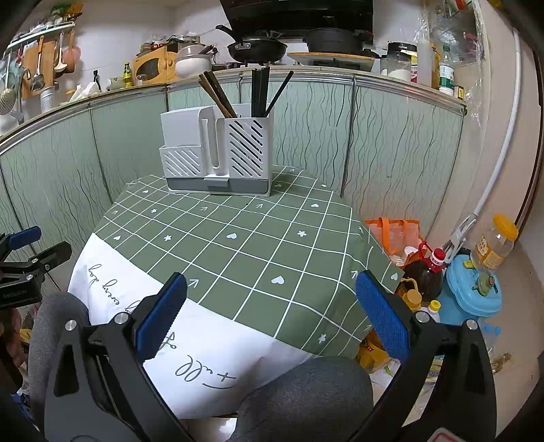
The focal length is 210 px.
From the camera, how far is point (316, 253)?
29.0cm

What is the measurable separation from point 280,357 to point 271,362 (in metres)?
0.012

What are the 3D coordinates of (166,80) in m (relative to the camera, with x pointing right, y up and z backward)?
(-0.648, 0.854, -0.981)

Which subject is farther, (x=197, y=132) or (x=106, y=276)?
(x=197, y=132)

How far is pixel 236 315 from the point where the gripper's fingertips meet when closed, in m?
0.112

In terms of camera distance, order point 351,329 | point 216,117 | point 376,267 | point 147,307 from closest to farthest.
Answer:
1. point 147,307
2. point 351,329
3. point 376,267
4. point 216,117

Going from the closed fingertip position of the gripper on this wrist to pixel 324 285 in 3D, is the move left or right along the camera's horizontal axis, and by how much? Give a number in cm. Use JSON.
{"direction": "right", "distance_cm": 6.6}

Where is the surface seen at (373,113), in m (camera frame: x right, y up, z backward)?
(0.351, 0.354, -0.588)

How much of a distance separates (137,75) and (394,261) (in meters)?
1.813

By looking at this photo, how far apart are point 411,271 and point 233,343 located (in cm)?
54.8

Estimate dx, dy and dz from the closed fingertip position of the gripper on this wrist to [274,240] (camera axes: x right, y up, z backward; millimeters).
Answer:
(6, 2, -185)

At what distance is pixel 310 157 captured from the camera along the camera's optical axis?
78.2 centimetres

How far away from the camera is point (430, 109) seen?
1.593ft

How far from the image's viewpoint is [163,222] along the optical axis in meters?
0.344

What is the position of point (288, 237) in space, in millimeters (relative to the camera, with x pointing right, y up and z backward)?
(28, -30, -320)

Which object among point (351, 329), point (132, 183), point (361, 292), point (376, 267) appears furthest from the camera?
point (132, 183)

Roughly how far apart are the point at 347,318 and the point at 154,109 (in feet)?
3.677

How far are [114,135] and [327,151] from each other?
0.900 metres

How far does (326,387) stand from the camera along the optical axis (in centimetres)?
14.8

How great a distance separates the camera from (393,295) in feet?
0.266

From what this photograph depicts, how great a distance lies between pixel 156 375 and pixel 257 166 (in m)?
0.367

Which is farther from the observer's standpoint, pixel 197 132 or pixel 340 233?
pixel 197 132

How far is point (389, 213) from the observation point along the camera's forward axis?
0.746 meters

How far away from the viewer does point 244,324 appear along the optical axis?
0.653ft

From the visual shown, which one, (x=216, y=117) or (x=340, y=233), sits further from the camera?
(x=216, y=117)

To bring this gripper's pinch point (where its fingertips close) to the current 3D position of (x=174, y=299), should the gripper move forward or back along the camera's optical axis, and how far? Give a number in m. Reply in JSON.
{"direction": "back", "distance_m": 0.038}

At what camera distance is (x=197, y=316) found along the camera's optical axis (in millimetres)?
204
